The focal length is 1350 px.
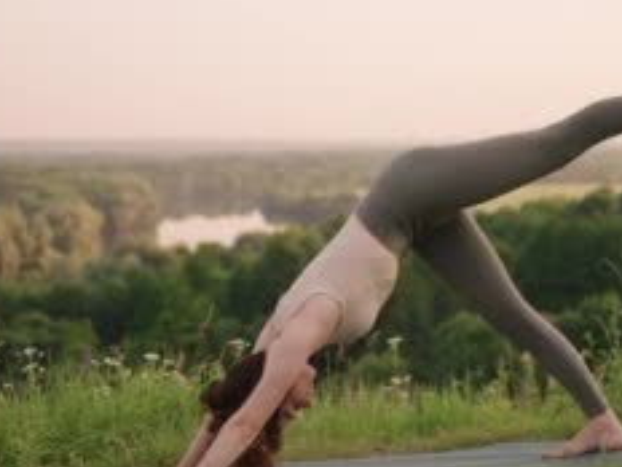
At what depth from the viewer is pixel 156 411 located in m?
8.48

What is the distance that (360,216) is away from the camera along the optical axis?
6.28m

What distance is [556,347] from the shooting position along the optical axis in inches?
259

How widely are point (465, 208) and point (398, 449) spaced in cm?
176

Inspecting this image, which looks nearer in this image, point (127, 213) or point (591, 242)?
point (591, 242)

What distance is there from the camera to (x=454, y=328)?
32627 mm

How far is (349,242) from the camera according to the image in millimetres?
6231

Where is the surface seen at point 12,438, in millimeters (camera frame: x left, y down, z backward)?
(1683, 1153, -7715)

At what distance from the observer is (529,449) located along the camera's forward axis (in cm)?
689

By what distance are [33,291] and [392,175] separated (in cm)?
3616

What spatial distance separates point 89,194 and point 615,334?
6129cm

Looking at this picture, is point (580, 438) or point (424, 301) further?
point (424, 301)

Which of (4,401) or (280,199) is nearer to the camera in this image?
(4,401)

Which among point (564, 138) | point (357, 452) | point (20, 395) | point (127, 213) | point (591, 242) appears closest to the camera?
point (564, 138)

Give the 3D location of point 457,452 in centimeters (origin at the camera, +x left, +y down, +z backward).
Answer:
(-77, 115, -713)

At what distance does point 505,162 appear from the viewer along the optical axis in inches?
243

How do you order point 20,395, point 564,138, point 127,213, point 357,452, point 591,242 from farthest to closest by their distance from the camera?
1. point 127,213
2. point 591,242
3. point 20,395
4. point 357,452
5. point 564,138

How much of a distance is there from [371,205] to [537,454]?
59.6 inches

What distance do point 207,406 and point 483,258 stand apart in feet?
5.12

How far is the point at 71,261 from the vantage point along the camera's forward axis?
4937cm

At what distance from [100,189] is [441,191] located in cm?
6615

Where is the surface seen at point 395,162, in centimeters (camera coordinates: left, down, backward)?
(-40, -34, -637)

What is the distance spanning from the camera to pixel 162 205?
71807mm
